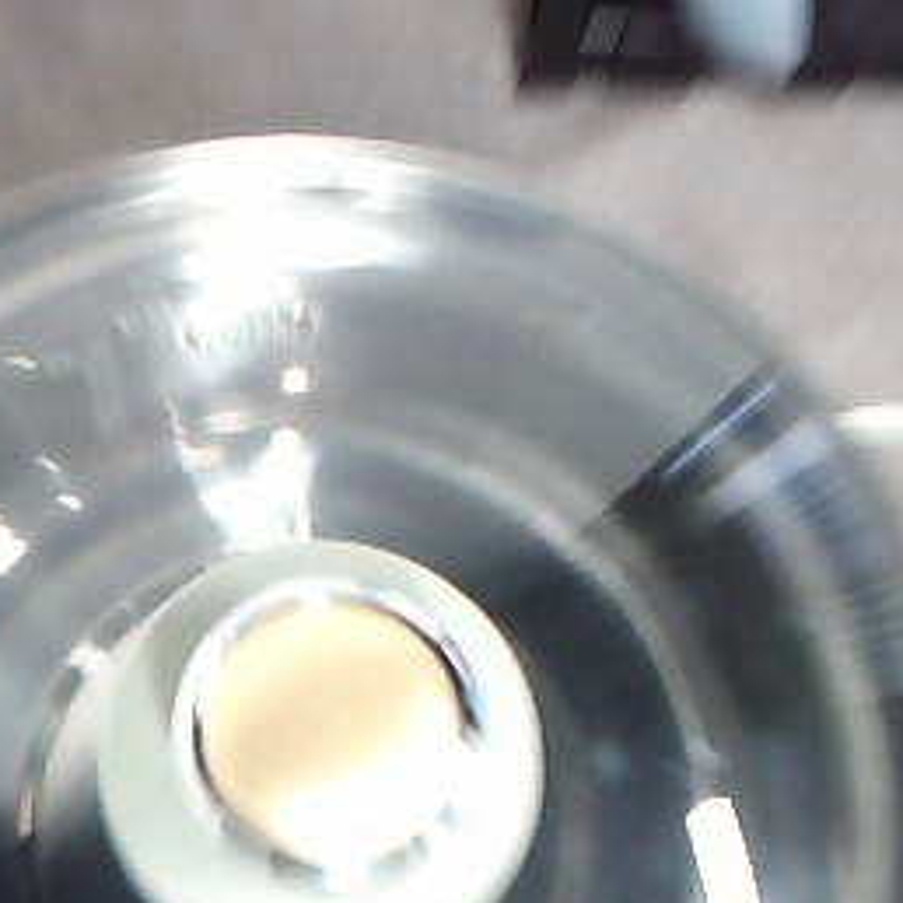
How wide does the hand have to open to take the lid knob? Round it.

4 centimetres.

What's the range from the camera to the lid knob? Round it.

23 centimetres.

